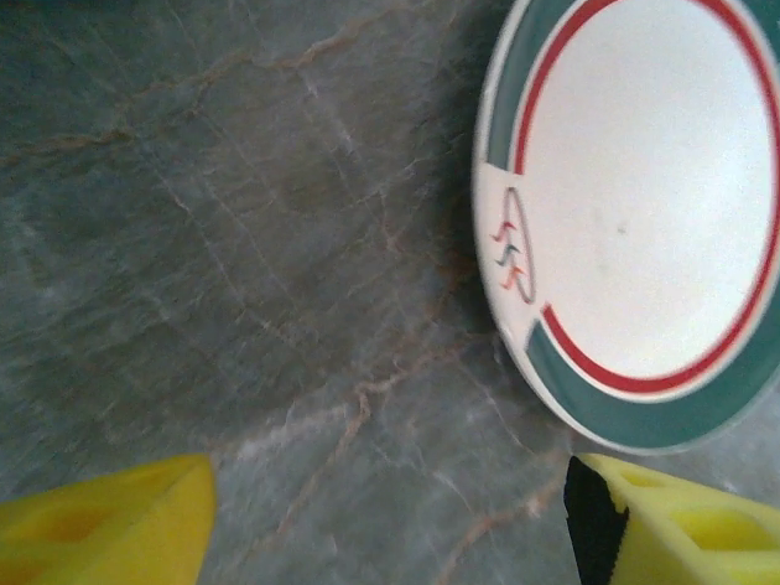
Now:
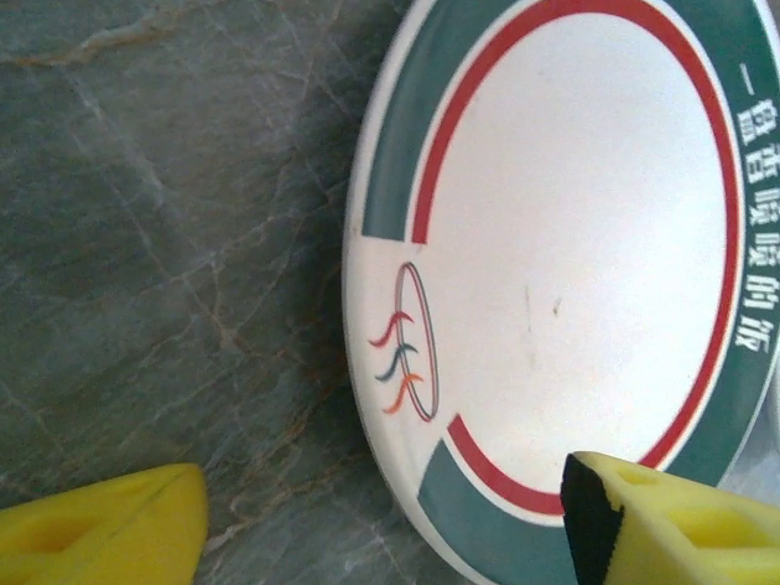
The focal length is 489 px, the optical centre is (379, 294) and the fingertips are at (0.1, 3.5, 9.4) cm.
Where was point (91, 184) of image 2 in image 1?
[312, 139]
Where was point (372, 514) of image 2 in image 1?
[486, 381]
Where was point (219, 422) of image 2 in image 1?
[386, 301]
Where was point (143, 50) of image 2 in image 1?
[339, 51]
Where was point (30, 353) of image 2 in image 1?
[281, 246]
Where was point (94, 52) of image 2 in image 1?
[313, 55]
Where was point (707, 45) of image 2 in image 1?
[751, 6]
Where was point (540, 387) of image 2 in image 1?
[611, 290]
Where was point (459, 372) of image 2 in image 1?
[549, 271]
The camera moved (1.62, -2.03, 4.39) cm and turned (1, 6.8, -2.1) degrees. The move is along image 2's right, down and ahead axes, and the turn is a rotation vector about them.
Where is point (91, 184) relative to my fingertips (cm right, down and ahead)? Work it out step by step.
Match in image 1: (312, 139)
Lens distortion: small
Without the rotation = (312, 139) rotated by (-1, -6.8, 2.1) degrees = (258, 141)
Disparity in x = 258 − 91 = 167 px
Pixels from centre = 258 − 379 = -121 px
Depth = (focal length × move right − pixels from centre × move ahead) ÷ disparity = (489 × 1.62 − (-121) × 4.39) ÷ 167 = (792.18 − (-531.19)) ÷ 167 = 1323.37 ÷ 167 = 7.9 cm
Right of the camera = (x − centre x) × depth ÷ focal length = (91 − 379) × 7.9 ÷ 489 = -4.7 cm
Down from the camera = (y − centre y) × depth ÷ focal length = (184 − 294) × 7.9 ÷ 489 = -1.8 cm
Offset = (right, down, depth) − fingertips = (-4.7, -1.8, 7.9) − (0.1, 3.5, 9.4) = (-4.8, -5.3, -1.5) cm
Between the fingers? no
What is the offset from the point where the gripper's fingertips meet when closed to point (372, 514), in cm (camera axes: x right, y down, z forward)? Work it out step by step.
Match in image 1: (486, 381)
Lens distortion: small
Without the rotation = (486, 381) rotated by (-1, -6.8, 2.1) degrees = (423, 391)
Disparity in y = 391 − 514 = -123 px
Pixels from centre = 391 − 294 = 97 px
Depth = (focal length × move down − pixels from centre × move ahead) ÷ disparity = (489 × (-2.03) − 97 × 4.39) ÷ (-123) = (-992.67 − 425.83) ÷ (-123) = -1418.5 ÷ (-123) = 11.5 cm
Right of the camera = (x − centre x) × depth ÷ focal length = (372 − 379) × 11.5 ÷ 489 = -0.2 cm
Down from the camera = (y − centre y) × depth ÷ focal length = (514 − 294) × 11.5 ÷ 489 = 5.2 cm
Offset = (right, down, depth) − fingertips = (-0.2, 5.2, 11.5) − (0.1, 3.5, 9.4) = (-0.3, 1.7, 2.1) cm
Between the fingers? no
